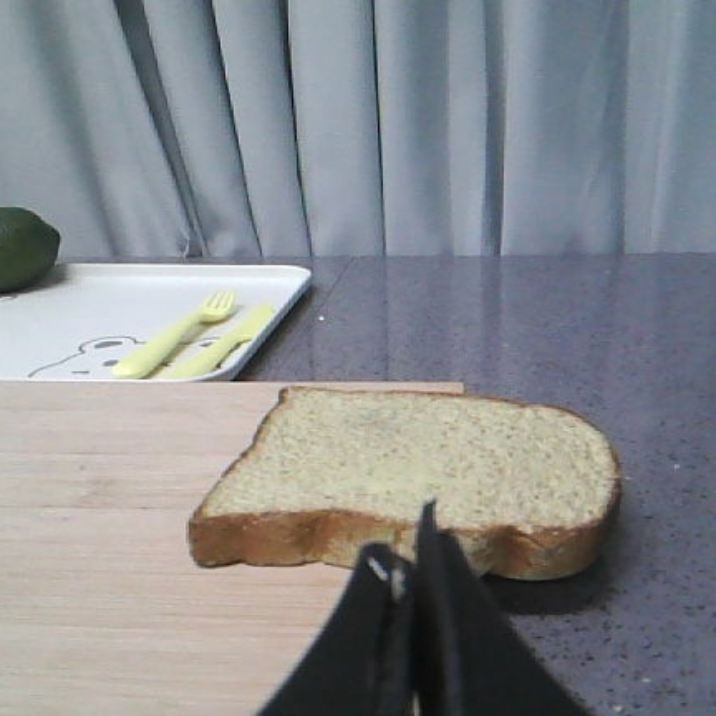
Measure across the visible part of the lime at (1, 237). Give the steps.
Physical span ≈ 6.6 cm
Opposite edges: (1, 208), (1, 292)
Span in pixels = 292 - 208 = 84 px
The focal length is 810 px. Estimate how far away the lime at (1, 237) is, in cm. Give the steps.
Distance from the camera = focal length * physical span / span in pixels = 810 * 6.6 / 84 = 63.6 cm
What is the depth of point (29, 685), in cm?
22.3
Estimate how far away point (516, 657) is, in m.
0.08
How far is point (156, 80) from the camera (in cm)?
73.2
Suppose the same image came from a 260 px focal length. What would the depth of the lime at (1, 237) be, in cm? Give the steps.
Distance from the camera = focal length * physical span / span in pixels = 260 * 6.6 / 84 = 20.4 cm
